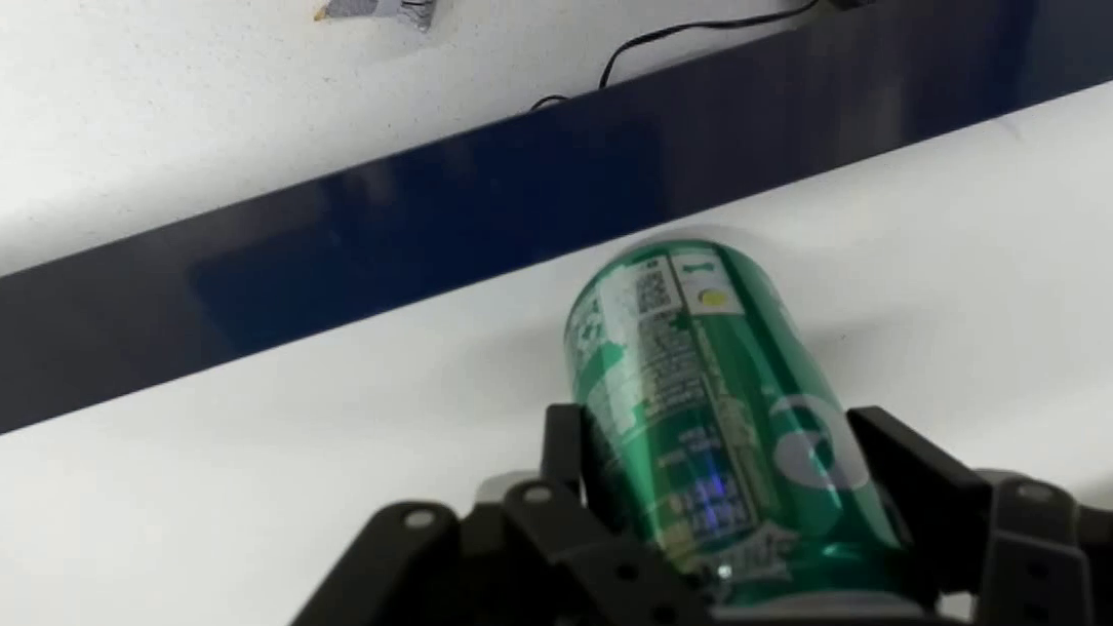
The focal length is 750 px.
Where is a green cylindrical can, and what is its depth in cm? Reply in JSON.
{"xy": [729, 460], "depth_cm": 13.0}
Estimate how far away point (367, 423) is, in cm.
19.9
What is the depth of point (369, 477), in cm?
20.6
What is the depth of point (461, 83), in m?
0.822
